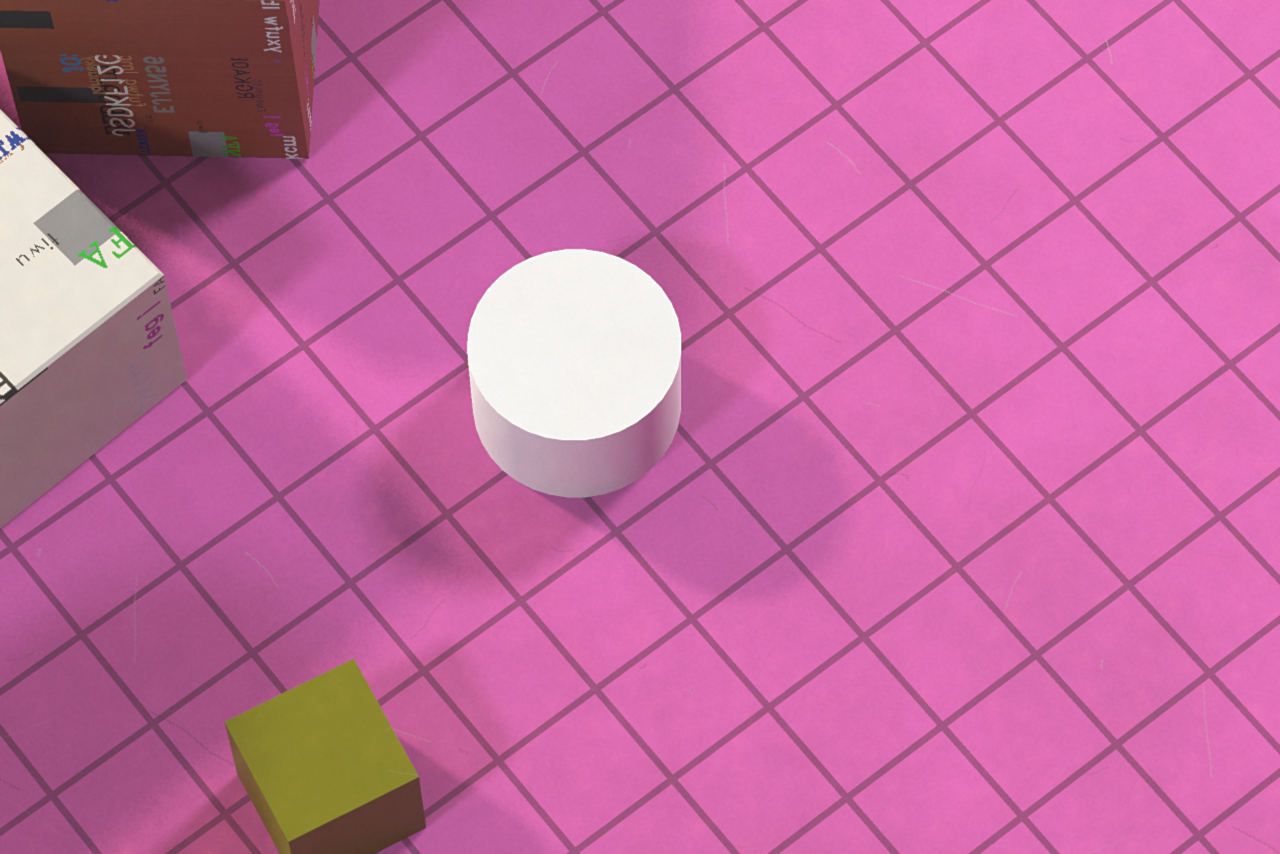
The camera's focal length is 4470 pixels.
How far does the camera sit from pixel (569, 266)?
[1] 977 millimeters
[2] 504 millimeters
1
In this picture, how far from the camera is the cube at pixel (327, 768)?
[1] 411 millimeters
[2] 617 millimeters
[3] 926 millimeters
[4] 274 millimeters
3
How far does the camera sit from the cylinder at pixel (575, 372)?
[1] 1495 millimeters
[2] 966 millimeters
2
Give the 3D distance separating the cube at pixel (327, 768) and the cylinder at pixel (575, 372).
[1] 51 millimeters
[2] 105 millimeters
2
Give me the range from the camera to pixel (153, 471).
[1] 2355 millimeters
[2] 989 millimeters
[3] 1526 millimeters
2
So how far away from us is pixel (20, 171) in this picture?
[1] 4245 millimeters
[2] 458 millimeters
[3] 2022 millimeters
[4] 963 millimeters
4
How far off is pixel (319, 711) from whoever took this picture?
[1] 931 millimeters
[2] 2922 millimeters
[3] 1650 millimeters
1
